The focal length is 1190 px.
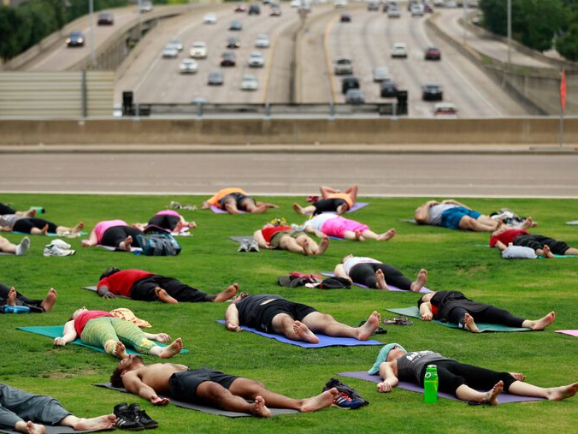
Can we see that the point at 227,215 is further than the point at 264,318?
Yes

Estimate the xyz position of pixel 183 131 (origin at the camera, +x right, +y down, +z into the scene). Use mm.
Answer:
(-3925, -3178, 44048)

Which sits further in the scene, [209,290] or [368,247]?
[368,247]

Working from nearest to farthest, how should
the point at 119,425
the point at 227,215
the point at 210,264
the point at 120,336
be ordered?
the point at 119,425 → the point at 120,336 → the point at 210,264 → the point at 227,215

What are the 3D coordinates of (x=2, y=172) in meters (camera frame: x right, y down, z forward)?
(-8.48, -1.32, 35.06)

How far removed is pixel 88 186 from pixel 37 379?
69.9 feet

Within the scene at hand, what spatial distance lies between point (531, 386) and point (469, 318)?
9.77 ft

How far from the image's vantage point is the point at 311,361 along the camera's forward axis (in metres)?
11.7

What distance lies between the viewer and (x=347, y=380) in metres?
10.8

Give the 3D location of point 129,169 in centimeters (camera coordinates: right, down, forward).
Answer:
(-485, -146, 3604)

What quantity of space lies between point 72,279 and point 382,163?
21.6 metres

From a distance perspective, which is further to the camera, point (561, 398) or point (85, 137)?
point (85, 137)

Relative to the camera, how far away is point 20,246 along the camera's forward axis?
18.3 m

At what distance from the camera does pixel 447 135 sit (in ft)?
141

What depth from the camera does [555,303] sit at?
14749 millimetres

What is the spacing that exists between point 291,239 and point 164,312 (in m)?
5.47

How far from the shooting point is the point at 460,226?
21911mm

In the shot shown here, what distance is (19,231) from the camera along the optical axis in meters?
21.3

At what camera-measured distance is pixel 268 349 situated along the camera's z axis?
12181 mm

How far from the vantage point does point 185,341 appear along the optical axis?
12.6m

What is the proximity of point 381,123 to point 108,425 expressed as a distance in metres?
34.8

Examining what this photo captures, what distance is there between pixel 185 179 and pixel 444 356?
73.5 feet

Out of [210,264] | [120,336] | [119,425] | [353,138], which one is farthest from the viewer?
[353,138]
